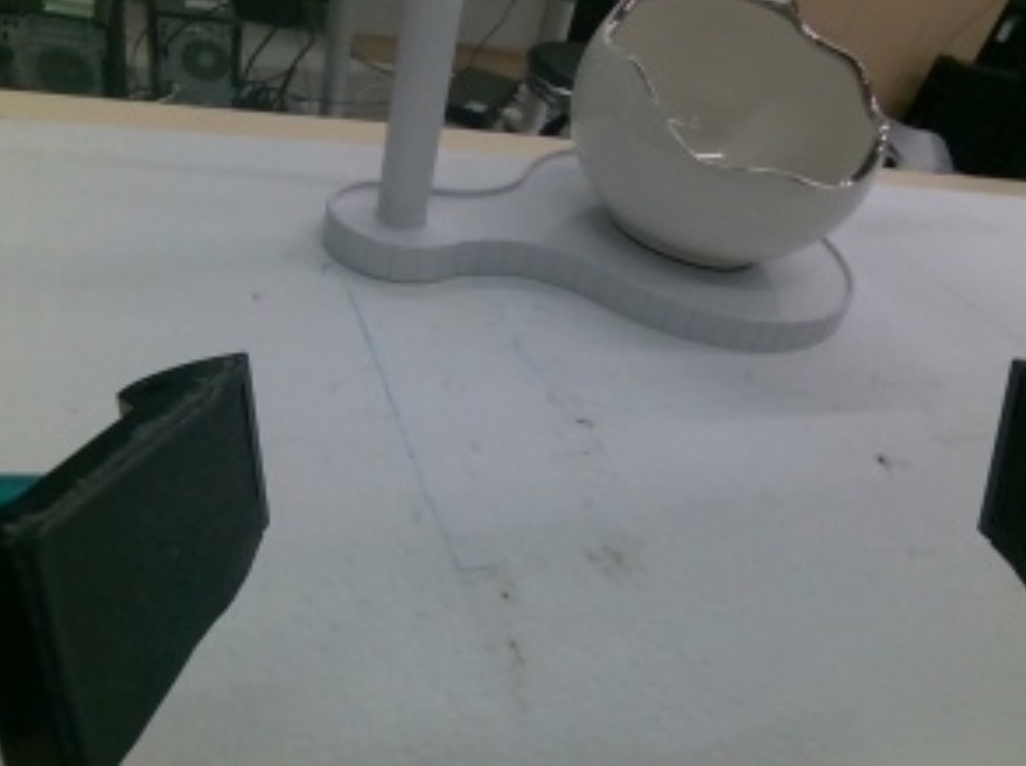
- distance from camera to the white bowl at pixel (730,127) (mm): 378
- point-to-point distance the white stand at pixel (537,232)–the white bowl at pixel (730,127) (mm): 123
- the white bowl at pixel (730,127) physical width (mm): 129
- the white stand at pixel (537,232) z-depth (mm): 329
